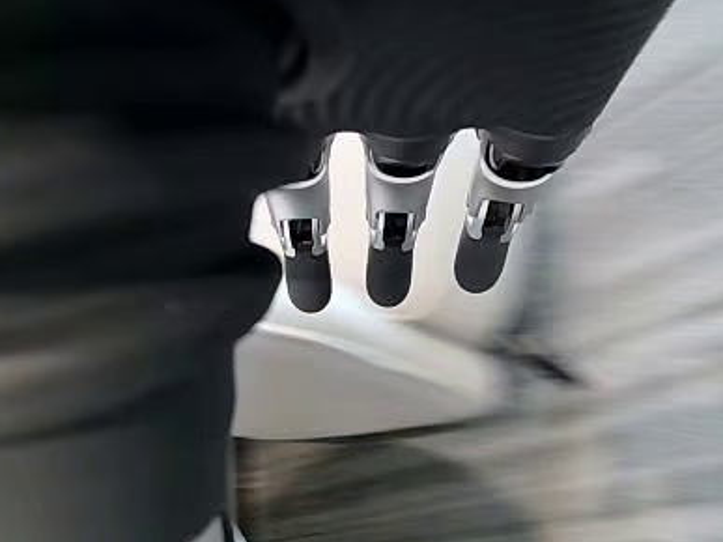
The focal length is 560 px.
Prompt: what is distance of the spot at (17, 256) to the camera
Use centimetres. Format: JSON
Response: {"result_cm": 4.6}

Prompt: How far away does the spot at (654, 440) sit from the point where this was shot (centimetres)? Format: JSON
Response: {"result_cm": 60.1}

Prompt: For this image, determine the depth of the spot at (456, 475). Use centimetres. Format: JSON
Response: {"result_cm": 78.3}

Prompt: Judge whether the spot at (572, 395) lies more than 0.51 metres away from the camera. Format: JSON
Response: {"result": true}

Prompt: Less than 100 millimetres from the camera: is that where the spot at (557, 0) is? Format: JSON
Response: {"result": true}

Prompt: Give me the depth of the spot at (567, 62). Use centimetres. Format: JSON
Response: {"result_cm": 6.3}

